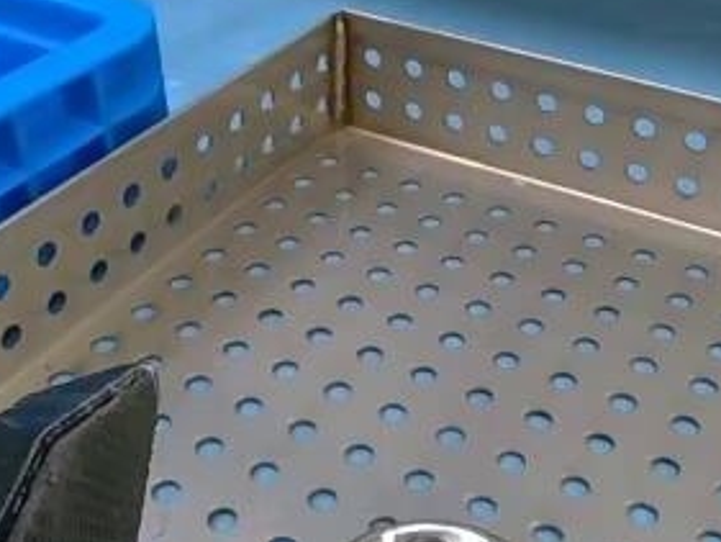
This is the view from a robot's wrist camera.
Is the spot at 696,21 further back in the scene than the spot at 198,425?

Yes

Work out how far the spot at 696,21 is from the steel tray at pixel 660,317.

18.6 centimeters

What is the depth value of the spot at 139,201?

26.3 centimeters

